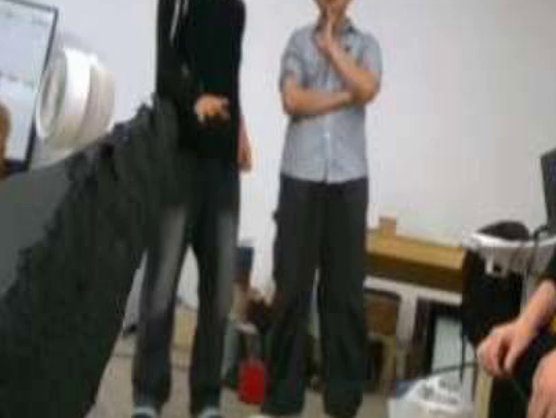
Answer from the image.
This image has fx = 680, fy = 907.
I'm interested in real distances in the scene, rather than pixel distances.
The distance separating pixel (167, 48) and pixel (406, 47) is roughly 2.70m.
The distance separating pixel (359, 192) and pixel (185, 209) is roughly 0.69m.
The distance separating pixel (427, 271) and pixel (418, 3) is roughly 1.98m.
